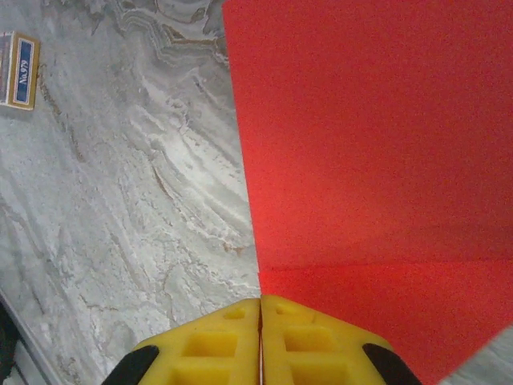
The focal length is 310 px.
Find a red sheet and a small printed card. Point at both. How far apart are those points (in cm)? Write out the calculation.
Red sheet: at (374, 104), depth ≈ 10.8 cm
Small printed card: at (18, 47), depth ≈ 25.4 cm
Gap in the image plane ≈ 25.2 cm
Depth gap = 25.4 - 10.8 = 14.6 cm
Total distance = √(gap in the image plane² + depth gap²) = √(25.2² + 14.6²) = 29.1 cm
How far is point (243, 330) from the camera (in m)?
0.070
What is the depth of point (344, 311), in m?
0.114
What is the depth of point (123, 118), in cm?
19.7
